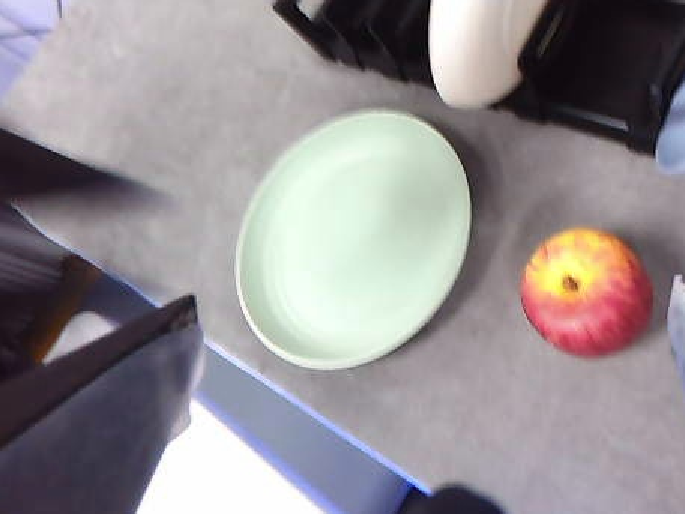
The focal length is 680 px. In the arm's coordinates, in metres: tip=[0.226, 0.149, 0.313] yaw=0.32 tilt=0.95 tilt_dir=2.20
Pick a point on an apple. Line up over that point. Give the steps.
Apple: pixel (586, 284)
Where the gripper would land: (646, 482)
Offset right in the image ~ -0.010 m
Offset up in the image ~ 0.093 m
Image right, in the arm's axes = (cos(yaw), sin(yaw)) = (cos(0.32), sin(0.32)) = (0.949, 0.315)
Image up, in the arm's axes = (-sin(yaw), cos(yaw)) = (-0.315, 0.949)
Move = offset right * image right + offset up * image up = -0.010 * (0.949, 0.315) + 0.093 * (-0.315, 0.949) = (-0.039, 0.085) m
Target = tip + move = (0.226, 0.149) + (-0.039, 0.085) = (0.187, 0.234) m
Length of the move = sqrt((-0.039)**2 + 0.085**2) = 0.094 m
Lined up before the move (within 0.02 m)? 0.094 >= 0.02, so no
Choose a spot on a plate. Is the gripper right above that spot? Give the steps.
Plate: pixel (352, 242)
Where the gripper would land: (646, 482)
Offset right in the image ~ -0.197 m
Offset up in the image ~ 0.175 m
Image right, in the arm's axes = (cos(yaw), sin(yaw)) = (cos(0.32), sin(0.32)) = (0.949, 0.315)
Image up, in the arm's axes = (-sin(yaw), cos(yaw)) = (-0.315, 0.949)
Move = offset right * image right + offset up * image up = -0.197 * (0.949, 0.315) + 0.175 * (-0.315, 0.949) = (-0.242, 0.104) m
Target = tip + move = (0.226, 0.149) + (-0.242, 0.104) = (-0.016, 0.253) m
Length of the move = sqrt((-0.242)**2 + 0.104**2) = 0.263 m
Lined up (within 0.02 m)? 0.263 >= 0.02, so no
